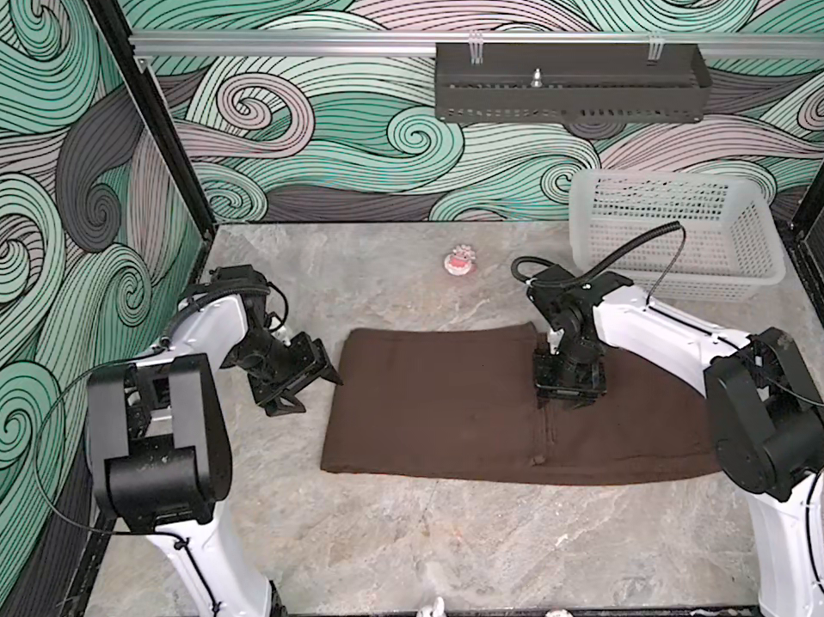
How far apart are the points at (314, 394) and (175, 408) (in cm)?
45.9
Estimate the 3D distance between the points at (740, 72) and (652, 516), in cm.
72.7
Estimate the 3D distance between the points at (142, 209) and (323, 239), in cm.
31.9
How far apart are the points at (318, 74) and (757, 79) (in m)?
0.738
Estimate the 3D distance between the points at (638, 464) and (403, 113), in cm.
70.0
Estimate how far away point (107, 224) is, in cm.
96.2
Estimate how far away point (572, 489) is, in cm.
89.6
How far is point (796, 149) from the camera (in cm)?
117.5
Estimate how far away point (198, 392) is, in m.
0.515
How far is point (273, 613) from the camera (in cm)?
66.4
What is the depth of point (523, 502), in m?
0.889
